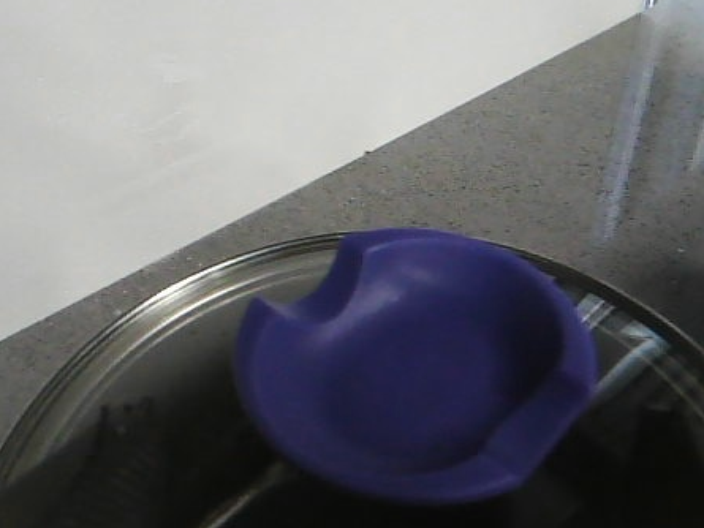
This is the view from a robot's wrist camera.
Work out how far point [538, 312] is from the camera's viewpoint. Use cm.
In camera coordinates, point [538, 312] has a depth of 14.6 centimetres.
Work out how far point [5, 32] is from the camera's viewpoint. Use cm.
In camera coordinates, point [5, 32] has a depth of 32.2 centimetres.
Work out how far point [255, 40] is from the camera's viewpoint. Use cm.
In camera coordinates, point [255, 40] has a depth of 40.9 centimetres.
Work out how far point [315, 255] is from the camera's viewpoint. Use cm.
In camera coordinates, point [315, 255] has a depth of 21.9 centimetres.
